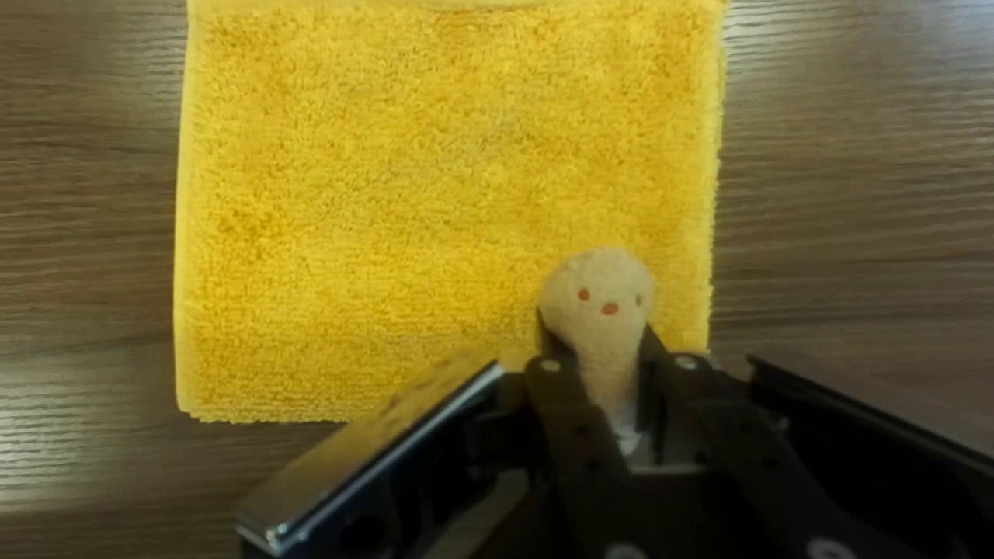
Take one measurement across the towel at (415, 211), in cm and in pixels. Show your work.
Real size ≈ 19.4 cm
Endpoints: (176, 211), (713, 211)
Size in the image = 713 − 176 = 537 px
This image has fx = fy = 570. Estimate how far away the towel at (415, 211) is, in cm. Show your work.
Distance = focal length × real size / size in the image = 570 × 19.4 / 537 = 20.6 cm
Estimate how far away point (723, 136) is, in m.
0.22
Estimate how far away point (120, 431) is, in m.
0.21
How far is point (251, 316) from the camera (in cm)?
20.4
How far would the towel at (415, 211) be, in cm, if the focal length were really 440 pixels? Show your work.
Distance = focal length × real size / size in the image = 440 × 19.4 / 537 = 15.9 cm
